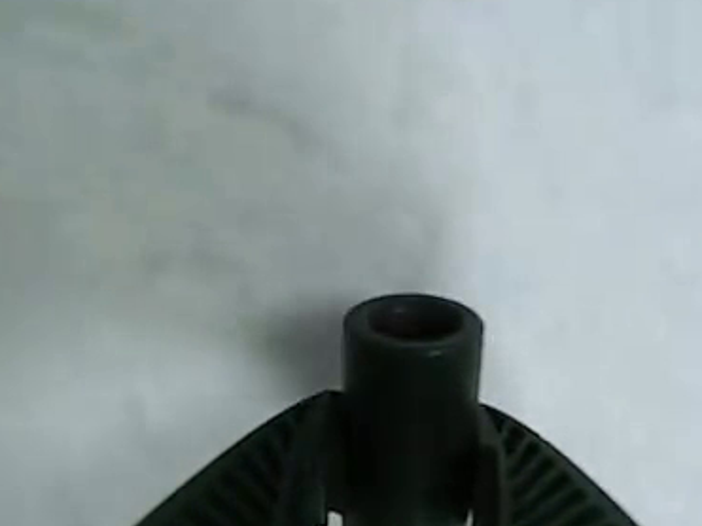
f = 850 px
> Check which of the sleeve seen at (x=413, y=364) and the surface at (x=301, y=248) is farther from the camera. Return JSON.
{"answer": "surface at (x=301, y=248)"}
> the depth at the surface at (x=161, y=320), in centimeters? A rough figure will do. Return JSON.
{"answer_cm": 14}
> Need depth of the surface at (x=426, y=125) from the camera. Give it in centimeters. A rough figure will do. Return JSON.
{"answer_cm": 13}
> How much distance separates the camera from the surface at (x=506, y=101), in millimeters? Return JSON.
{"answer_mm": 125}
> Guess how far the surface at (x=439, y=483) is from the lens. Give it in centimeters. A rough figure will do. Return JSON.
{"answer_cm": 12}
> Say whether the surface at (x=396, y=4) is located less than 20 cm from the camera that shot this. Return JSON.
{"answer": true}
